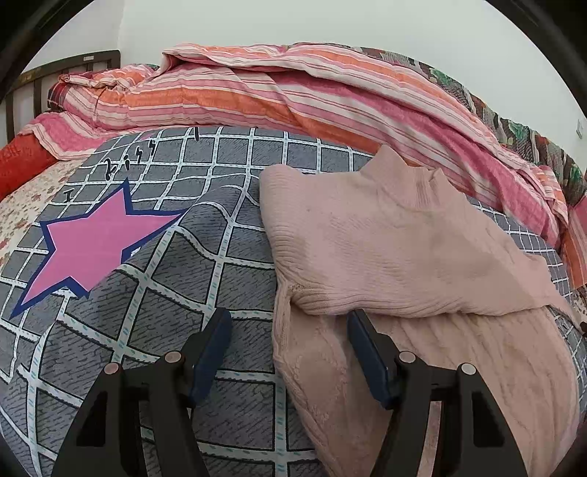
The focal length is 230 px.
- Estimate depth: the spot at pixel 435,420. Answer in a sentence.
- The camera is 7.1 centimetres from the spot at pixel 435,420.
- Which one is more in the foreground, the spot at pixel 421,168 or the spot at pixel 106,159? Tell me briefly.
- The spot at pixel 106,159, it seems.
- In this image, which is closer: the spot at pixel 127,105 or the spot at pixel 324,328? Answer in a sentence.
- The spot at pixel 324,328 is nearer the lens.
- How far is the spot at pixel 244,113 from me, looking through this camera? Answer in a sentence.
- It's roughly 30.7 centimetres from the lens.
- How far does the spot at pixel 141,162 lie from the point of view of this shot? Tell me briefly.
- About 21.7 centimetres.
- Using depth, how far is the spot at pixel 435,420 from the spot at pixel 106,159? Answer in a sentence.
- I get 40.1 centimetres.
